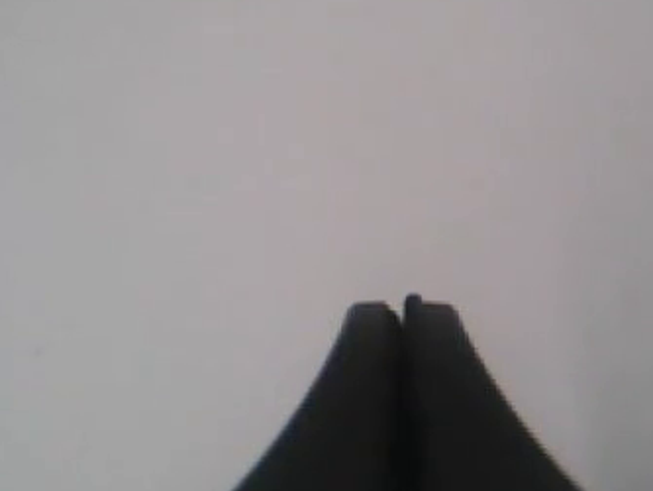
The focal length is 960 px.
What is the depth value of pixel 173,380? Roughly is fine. 28cm
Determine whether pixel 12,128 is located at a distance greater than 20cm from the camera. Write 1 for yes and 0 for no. 1
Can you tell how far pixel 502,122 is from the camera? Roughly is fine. 33cm
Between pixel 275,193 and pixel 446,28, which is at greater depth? Pixel 446,28
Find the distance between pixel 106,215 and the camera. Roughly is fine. 32cm
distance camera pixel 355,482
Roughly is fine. 8cm
